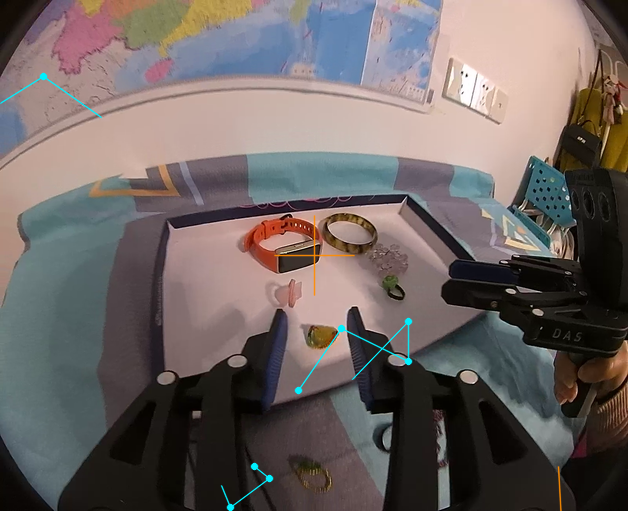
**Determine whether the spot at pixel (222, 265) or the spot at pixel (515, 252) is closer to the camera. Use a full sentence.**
Checking the spot at pixel (222, 265) against the spot at pixel (515, 252), the one with less depth is the spot at pixel (222, 265).

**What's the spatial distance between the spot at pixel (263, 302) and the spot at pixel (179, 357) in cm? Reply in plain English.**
Straight-line distance, the spot at pixel (263, 302) to the spot at pixel (179, 357): 8.1 centimetres.

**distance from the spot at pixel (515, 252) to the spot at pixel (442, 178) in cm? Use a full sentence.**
The real-world distance between the spot at pixel (515, 252) and the spot at pixel (442, 178) is approximately 22.2 centimetres.

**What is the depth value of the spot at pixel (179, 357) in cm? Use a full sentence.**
The z-distance from the camera to the spot at pixel (179, 357) is 14.0 centimetres.

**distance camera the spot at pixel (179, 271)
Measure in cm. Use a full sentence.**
The spot at pixel (179, 271) sits 19.7 centimetres from the camera.

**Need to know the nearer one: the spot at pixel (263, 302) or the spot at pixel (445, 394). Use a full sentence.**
Measured from the camera, the closer of the spot at pixel (263, 302) and the spot at pixel (445, 394) is the spot at pixel (445, 394).

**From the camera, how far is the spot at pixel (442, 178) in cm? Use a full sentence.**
The spot at pixel (442, 178) is at a depth of 44.5 centimetres.

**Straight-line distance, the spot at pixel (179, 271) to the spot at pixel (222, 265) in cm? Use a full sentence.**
The distance of the spot at pixel (179, 271) from the spot at pixel (222, 265) is about 4.2 centimetres.

